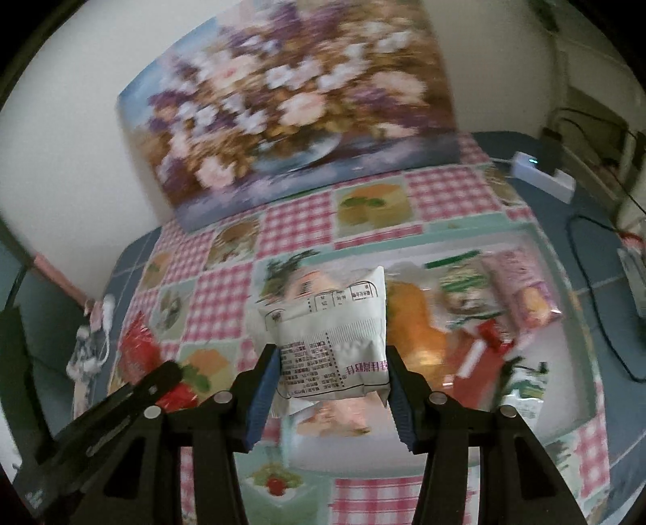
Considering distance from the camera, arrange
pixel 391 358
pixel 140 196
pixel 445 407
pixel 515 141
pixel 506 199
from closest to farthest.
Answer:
pixel 445 407, pixel 391 358, pixel 506 199, pixel 515 141, pixel 140 196

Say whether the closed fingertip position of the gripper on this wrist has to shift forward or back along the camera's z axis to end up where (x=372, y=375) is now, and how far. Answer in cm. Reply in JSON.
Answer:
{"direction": "back", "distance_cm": 2.6}

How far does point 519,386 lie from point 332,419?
0.519 feet

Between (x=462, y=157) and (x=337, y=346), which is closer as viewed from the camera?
(x=337, y=346)

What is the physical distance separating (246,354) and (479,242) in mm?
309

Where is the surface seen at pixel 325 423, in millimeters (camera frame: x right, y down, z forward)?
(-2, 113, 180)

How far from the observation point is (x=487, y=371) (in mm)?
162

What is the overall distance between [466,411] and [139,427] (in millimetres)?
110

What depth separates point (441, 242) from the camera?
0.26 metres

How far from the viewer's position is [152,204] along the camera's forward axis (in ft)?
1.84

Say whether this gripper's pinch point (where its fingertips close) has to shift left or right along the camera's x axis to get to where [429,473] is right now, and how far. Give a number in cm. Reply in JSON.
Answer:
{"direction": "right", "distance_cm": 2.5}

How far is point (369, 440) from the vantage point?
0.19m

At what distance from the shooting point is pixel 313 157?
0.38 meters

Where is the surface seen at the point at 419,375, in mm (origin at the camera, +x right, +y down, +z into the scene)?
(37, 36, 90)

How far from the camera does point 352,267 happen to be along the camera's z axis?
0.29 m

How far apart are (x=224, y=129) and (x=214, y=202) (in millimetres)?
156

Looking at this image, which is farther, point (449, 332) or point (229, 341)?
point (229, 341)

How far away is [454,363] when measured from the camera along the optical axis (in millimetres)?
178

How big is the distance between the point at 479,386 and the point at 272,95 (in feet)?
1.51

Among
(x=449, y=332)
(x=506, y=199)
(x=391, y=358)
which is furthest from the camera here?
(x=506, y=199)

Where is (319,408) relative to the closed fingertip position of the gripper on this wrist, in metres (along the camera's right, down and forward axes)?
(-0.007, 0.065, 0.057)

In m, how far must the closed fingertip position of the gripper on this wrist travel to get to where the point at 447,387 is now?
0.11

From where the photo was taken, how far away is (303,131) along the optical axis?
1.141ft

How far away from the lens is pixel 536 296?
0.17 m

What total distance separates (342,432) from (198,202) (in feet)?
1.61

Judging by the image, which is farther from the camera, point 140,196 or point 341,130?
point 140,196

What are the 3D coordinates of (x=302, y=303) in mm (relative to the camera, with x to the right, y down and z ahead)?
(-12, 9, 120)
